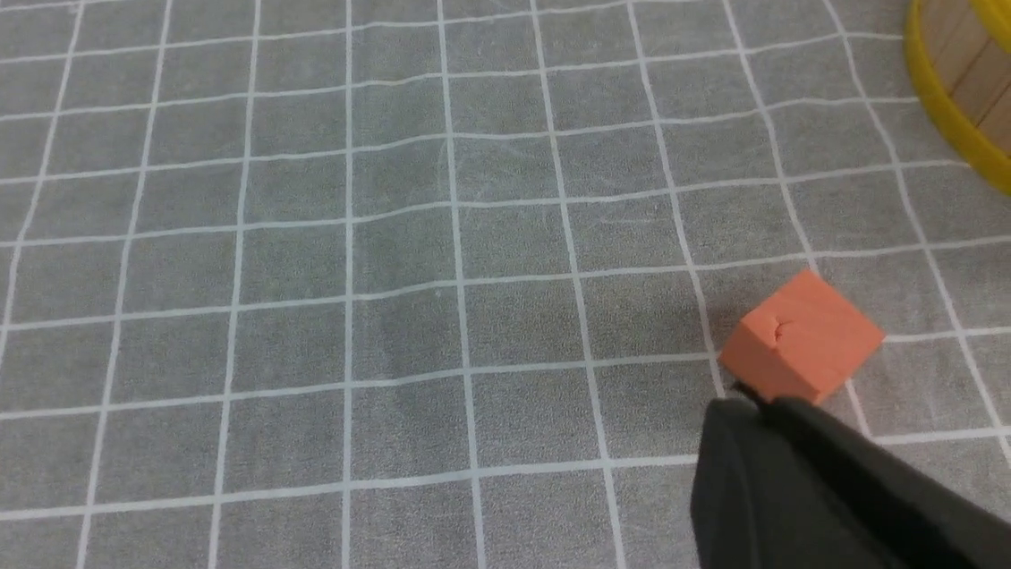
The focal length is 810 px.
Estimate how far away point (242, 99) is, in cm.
39.4
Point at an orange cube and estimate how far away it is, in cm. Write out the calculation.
Pixel: (801, 345)
Edges: (757, 390), (843, 297)
Apparent size = sqrt((843 - 757)^2 + (390 - 297)^2) = 127 px
Actual size: about 4.4 cm
Depth = focal length * actual size / apparent size = 810 * 4.4 / 127 = 28.1 cm
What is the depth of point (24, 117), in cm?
39.6
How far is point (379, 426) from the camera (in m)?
0.304
